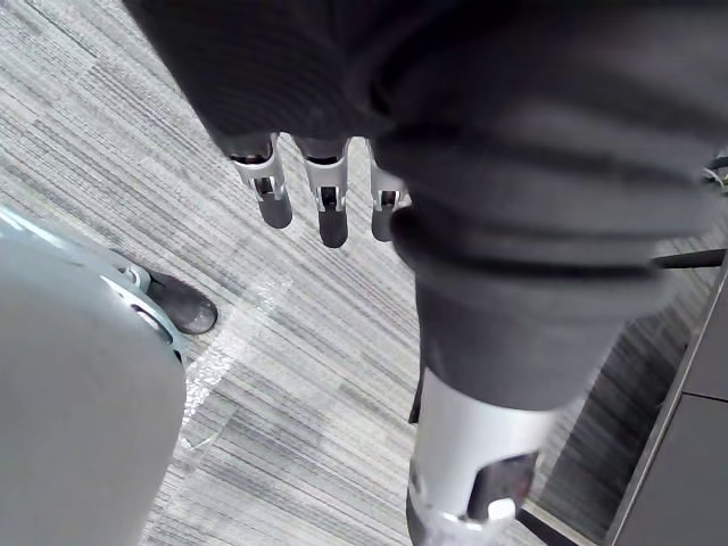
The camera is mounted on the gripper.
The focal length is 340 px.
Please tell me the depth of the spot at <173, 478> as seen from the camera.
=> From the viewpoint of this photo, the spot at <173, 478> is 0.524 m away.
what is the distance from camera to the spot at <701, 400> minus the distance to the spot at <439, 491>
=> Taking the spot at <439, 491> as the reference, the spot at <701, 400> is farther away by 0.466 m.
does the camera sit more than 1 m from the spot at <197, 167>
=> no
For this image, determine the depth of the spot at <373, 324>.
=> Relative to the camera, the spot at <373, 324> sits at a depth of 0.627 m.
Tell me how far into the scene the spot at <382, 139> sits, measured from the camera.
=> The z-distance from the camera to the spot at <382, 139> is 0.063 m.
So how far away from us is the spot at <457, 266> in this picture?
=> The spot at <457, 266> sits 0.064 m from the camera.
